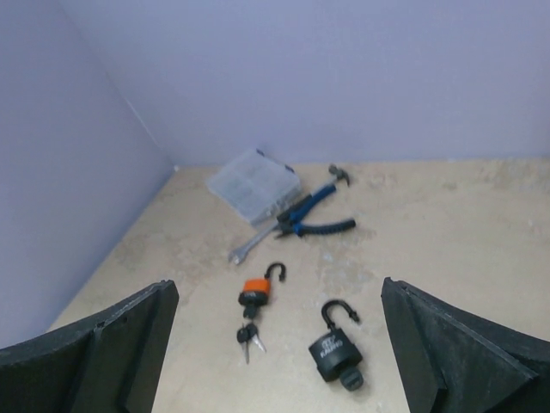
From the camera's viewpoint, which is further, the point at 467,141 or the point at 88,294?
the point at 88,294

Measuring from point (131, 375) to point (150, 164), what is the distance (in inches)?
37.51

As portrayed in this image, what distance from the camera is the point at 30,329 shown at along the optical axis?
755 millimetres

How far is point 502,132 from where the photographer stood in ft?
1.931

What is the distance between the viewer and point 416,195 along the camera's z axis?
2.079 feet

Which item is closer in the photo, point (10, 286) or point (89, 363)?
point (89, 363)

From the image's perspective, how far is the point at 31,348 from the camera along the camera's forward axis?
3.01 inches

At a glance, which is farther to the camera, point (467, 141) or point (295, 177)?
point (295, 177)

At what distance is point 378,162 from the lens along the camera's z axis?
0.733m

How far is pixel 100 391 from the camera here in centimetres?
8.6

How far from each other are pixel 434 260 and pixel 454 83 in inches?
10.74

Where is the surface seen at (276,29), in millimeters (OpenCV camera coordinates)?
(3, -297, 631)

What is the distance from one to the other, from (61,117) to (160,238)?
1.084 ft

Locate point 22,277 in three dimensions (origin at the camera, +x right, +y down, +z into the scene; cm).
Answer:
(-49.9, 14.0, 74.3)

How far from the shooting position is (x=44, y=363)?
0.066 meters

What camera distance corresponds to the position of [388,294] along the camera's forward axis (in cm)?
14.0

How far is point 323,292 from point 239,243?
21.7 centimetres
